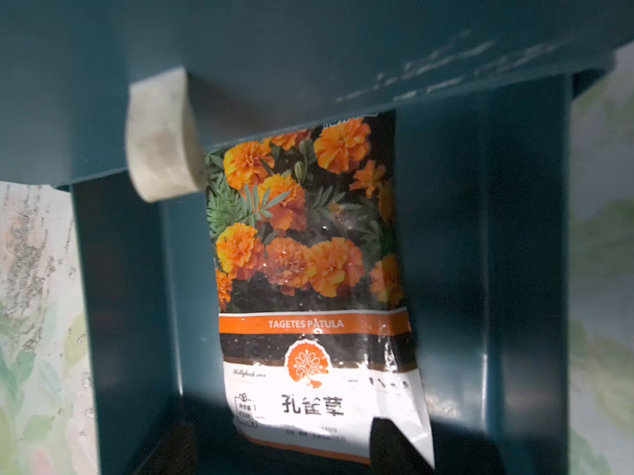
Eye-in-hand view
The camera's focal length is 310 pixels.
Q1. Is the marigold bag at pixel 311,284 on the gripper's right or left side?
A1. right

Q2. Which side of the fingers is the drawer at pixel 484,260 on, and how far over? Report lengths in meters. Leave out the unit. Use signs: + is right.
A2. 0.095

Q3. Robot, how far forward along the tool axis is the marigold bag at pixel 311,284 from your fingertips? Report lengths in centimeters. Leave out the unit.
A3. 7.1

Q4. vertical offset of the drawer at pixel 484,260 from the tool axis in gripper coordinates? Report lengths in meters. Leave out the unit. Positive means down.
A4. -0.025

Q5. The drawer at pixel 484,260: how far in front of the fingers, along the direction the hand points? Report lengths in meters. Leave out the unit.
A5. 0.063

